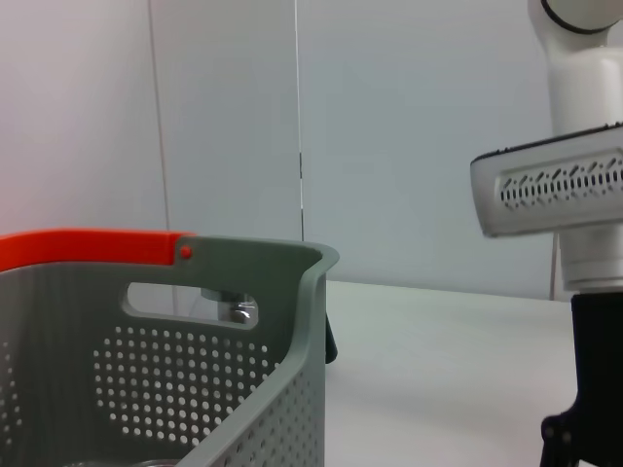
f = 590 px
Pixel 295,76 sits 93 centimetres from the camera.
Pixel 497,449 sits 48 centimetres from the camera.
Pixel 406,199 sits 91 centimetres from the camera.
